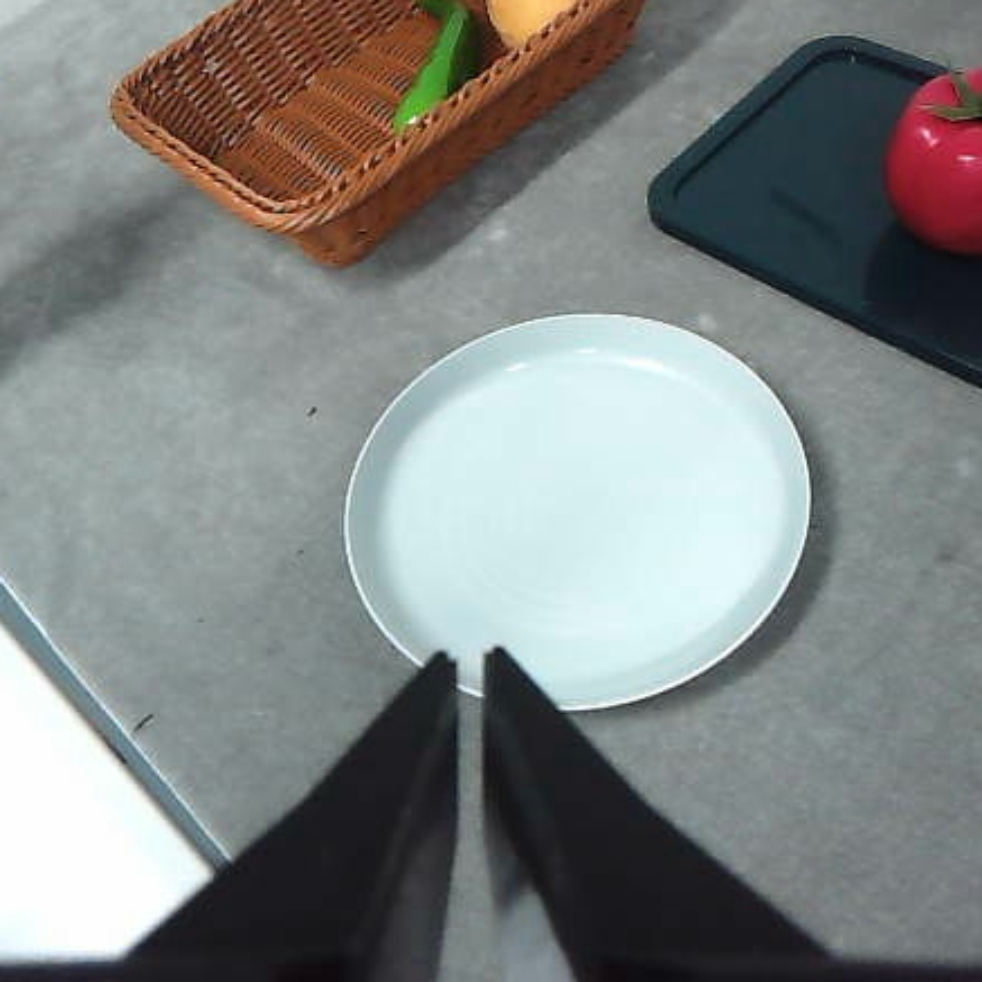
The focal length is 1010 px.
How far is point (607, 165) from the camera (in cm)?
53.3
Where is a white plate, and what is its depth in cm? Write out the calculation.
Pixel: (578, 497)
Edges: (354, 472), (801, 546)
Span in the image = √((801 - 354)² + (546 - 472)²) = 453 px
Physical span ≈ 18.3 cm
Depth = focal length × physical span / span in the image = 1010 × 18.3 / 453 = 40.8 cm
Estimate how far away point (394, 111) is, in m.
0.589
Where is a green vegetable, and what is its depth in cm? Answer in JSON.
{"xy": [455, 55], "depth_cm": 55.0}
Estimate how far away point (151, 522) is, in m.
0.460
